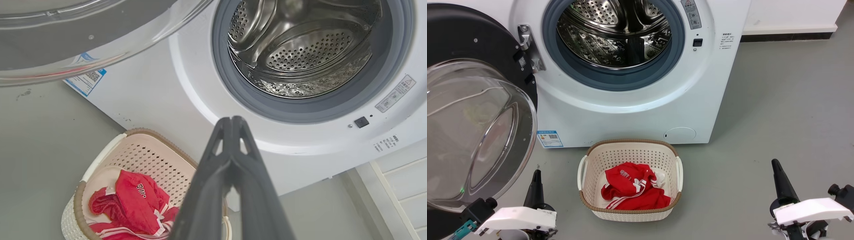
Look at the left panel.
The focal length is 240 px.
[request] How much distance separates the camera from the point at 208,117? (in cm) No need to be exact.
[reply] Roughly 54 cm from the viewpoint.
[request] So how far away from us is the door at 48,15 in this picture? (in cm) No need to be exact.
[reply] The door at 48,15 sits about 25 cm away.
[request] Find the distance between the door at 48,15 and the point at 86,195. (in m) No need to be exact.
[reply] Somewhere around 0.37 m.
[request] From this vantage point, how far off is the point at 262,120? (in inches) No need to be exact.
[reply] Maybe 21 in.
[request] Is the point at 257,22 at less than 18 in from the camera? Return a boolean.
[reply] false
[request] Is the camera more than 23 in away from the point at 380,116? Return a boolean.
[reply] false
